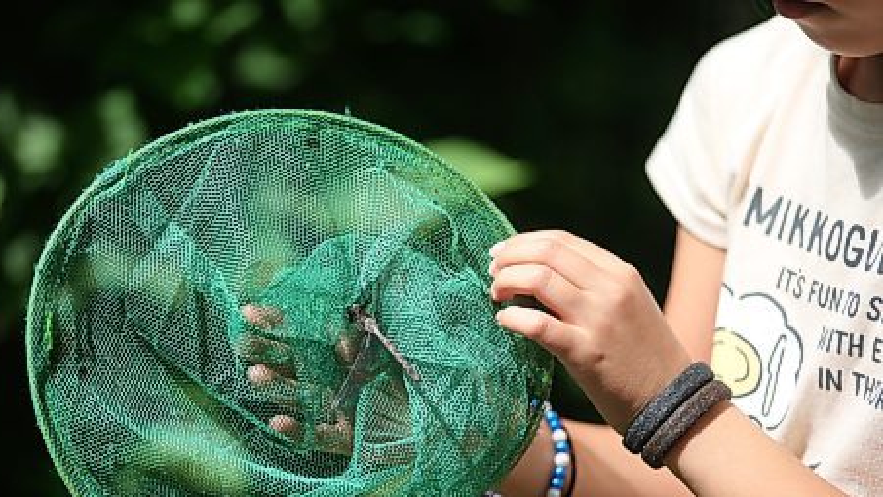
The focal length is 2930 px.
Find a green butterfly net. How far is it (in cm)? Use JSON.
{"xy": [316, 291], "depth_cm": 132.2}
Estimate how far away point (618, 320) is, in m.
1.29
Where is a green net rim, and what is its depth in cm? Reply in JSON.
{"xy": [119, 176], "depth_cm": 131.2}
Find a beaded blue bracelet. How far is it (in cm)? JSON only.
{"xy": [552, 496], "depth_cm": 148.4}
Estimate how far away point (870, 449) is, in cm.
134.2
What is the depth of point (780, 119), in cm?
142.4
